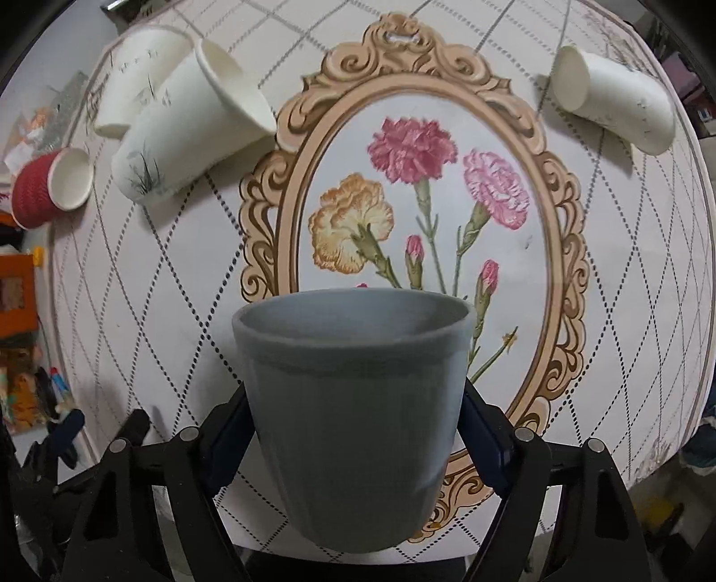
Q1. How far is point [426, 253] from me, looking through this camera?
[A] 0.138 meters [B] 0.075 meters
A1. [A] 0.138 meters

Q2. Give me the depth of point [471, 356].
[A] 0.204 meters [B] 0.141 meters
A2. [B] 0.141 meters

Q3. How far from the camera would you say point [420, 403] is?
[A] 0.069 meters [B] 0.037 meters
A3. [A] 0.069 meters

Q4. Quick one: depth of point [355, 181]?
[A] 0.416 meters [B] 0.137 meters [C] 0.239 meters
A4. [B] 0.137 meters

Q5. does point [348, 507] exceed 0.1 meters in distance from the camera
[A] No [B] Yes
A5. [A] No

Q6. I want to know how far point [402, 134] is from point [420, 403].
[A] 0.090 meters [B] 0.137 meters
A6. [B] 0.137 meters

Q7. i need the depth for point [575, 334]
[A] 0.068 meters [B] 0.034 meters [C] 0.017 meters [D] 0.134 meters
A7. [D] 0.134 meters

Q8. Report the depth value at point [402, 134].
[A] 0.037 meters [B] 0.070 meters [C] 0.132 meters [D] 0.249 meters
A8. [C] 0.132 meters

